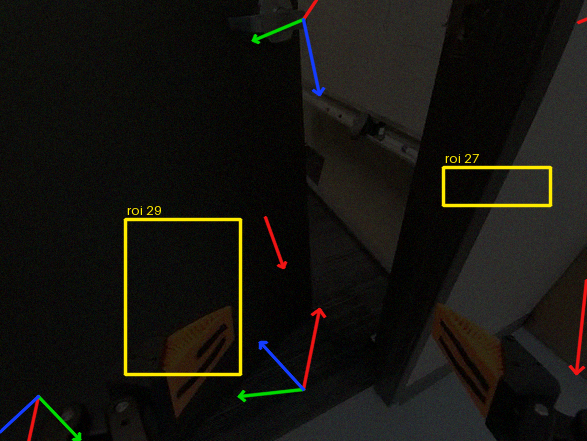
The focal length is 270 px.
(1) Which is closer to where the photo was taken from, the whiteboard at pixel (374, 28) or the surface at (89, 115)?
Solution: surface at (89, 115)
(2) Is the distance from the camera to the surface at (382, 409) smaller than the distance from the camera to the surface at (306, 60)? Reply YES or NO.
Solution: YES
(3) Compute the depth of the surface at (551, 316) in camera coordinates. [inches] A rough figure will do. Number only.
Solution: 35
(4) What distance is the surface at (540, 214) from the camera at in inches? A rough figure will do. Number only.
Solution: 18
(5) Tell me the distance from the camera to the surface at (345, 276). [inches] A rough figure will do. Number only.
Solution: 52
